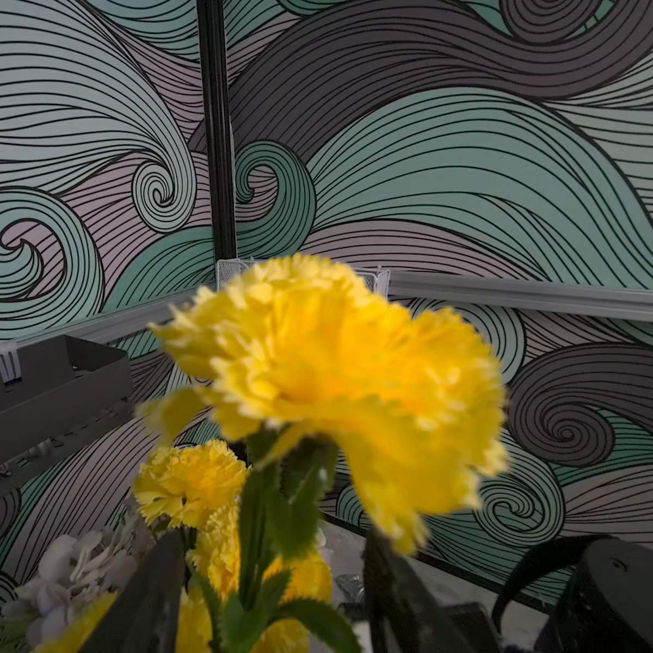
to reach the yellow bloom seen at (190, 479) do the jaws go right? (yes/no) no
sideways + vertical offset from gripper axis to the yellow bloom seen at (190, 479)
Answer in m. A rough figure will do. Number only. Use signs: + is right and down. (-0.05, 0.09)
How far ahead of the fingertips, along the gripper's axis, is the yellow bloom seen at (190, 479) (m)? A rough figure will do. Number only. 0.10
